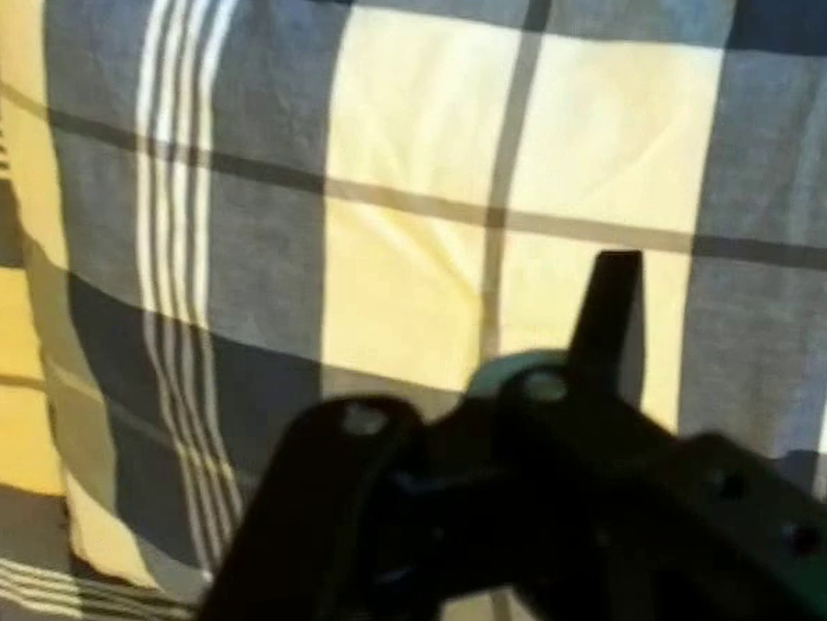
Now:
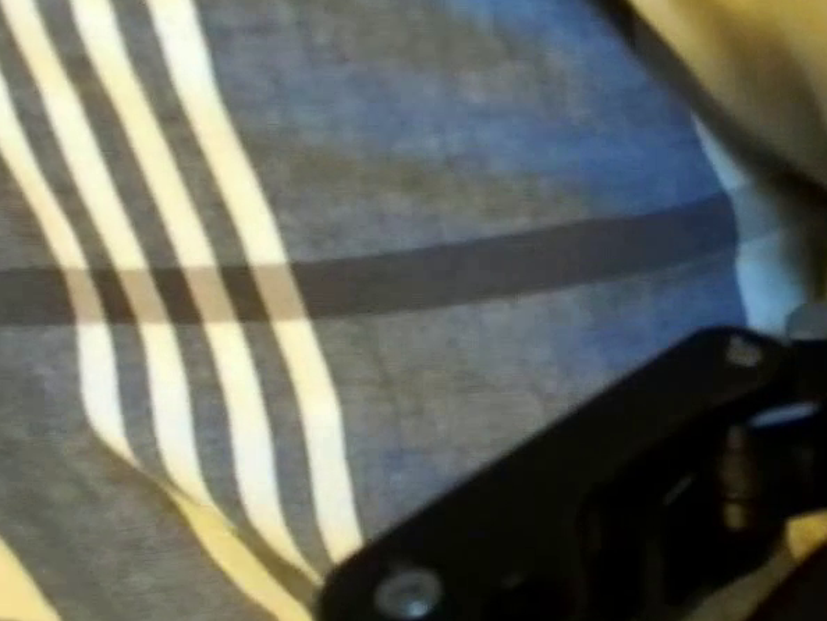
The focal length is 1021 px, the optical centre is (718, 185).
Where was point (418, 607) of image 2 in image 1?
on the gripper
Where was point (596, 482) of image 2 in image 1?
on the gripper
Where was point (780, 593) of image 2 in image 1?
on the gripper
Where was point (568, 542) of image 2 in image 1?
on the gripper
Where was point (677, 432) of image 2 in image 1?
on the gripper
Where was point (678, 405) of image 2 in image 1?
on the gripper
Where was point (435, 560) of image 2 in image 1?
on the gripper
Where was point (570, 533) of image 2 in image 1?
on the gripper
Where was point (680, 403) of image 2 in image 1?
on the gripper
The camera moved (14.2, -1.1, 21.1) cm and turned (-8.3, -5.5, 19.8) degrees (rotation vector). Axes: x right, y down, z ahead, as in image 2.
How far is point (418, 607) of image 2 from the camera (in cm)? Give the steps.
Match in image 1: it moves with the camera, so can't triangulate
Estimated depth ≈ 8.3 cm
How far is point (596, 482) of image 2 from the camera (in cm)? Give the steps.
Match in image 1: it moves with the camera, so can't triangulate
Estimated depth ≈ 9.7 cm
